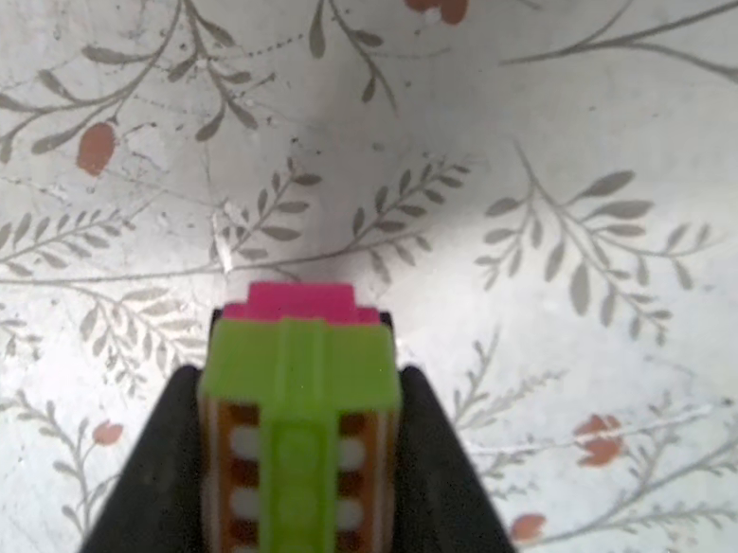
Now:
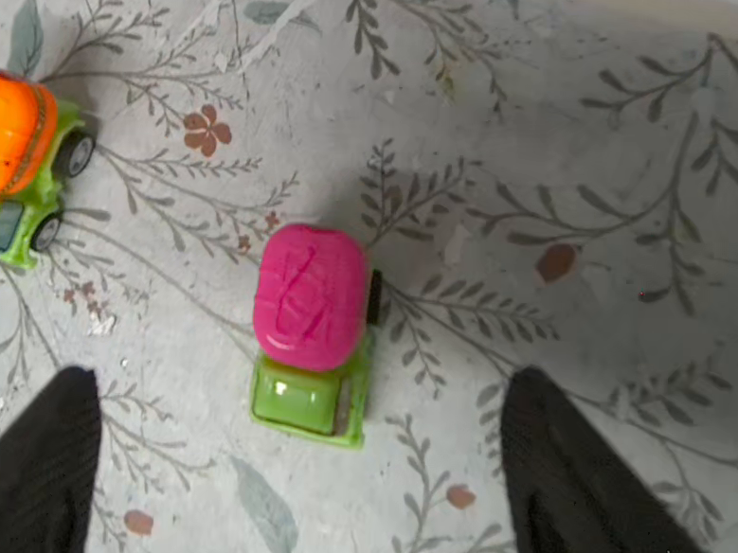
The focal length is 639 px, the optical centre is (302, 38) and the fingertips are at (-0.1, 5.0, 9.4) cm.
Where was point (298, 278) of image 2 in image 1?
out of view
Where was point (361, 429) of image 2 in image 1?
out of view
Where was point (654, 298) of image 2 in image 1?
[211, 131]
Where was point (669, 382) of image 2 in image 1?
[260, 207]
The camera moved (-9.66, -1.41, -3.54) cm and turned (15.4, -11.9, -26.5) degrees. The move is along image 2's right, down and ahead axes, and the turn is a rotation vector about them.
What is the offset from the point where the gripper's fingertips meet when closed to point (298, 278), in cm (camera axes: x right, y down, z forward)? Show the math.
Same point in image 1: out of view, so can't triangulate
Depth ≈ 14.6 cm
Right of the camera ≈ -0.1 cm
Down from the camera ≈ 5.1 cm
From the fingertips = (right, down, depth) - fingertips = (-0.1, 5.1, 14.6) - (-0.1, 5.0, 9.4) = (0.0, 0.1, 5.2) cm
Between the fingers? no
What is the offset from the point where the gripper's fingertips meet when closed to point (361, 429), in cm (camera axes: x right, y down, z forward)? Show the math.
Same point in image 1: out of view, so can't triangulate
Depth ≈ 15.5 cm
Right of the camera ≈ 1.4 cm
Down from the camera ≈ 8.9 cm
From the fingertips = (right, down, depth) - fingertips = (1.4, 8.9, 15.5) - (-0.1, 5.0, 9.4) = (1.5, 3.9, 6.1) cm
Between the fingers? no
